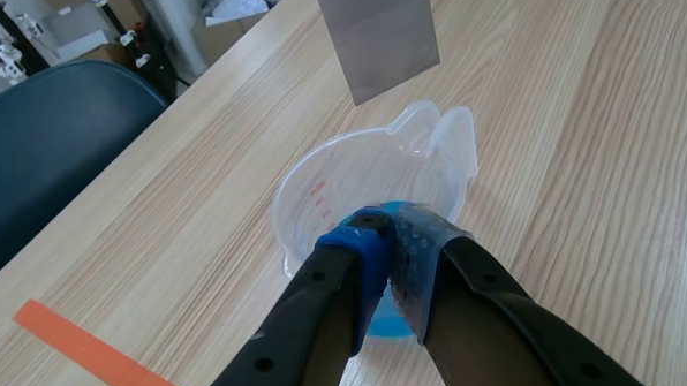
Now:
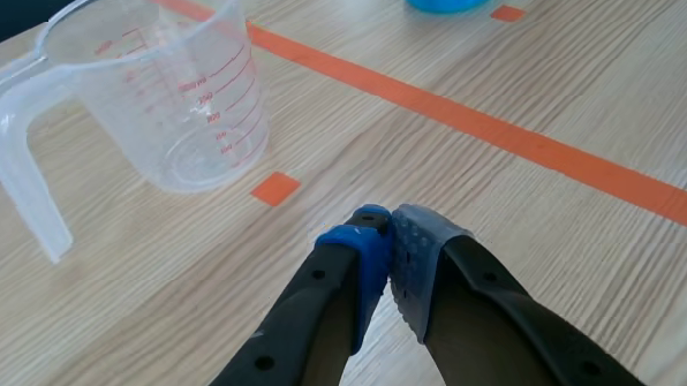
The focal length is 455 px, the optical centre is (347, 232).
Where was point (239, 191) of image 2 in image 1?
out of view
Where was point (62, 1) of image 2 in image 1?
out of view
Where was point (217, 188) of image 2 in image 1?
out of view
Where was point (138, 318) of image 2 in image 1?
out of view
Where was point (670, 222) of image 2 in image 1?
out of view
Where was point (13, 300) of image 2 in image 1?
out of view
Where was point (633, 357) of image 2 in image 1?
out of view
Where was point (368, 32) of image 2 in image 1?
hidden
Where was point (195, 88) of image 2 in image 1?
out of view
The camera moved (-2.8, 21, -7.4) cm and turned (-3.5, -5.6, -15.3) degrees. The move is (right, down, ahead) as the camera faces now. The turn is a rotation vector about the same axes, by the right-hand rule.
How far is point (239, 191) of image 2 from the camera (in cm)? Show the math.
Same point in image 1: out of view, so can't triangulate
Estimated depth ~ 24.6 cm
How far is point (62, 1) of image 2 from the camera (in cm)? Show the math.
Same point in image 1: out of view, so can't triangulate
Estimated depth ~ 52.6 cm
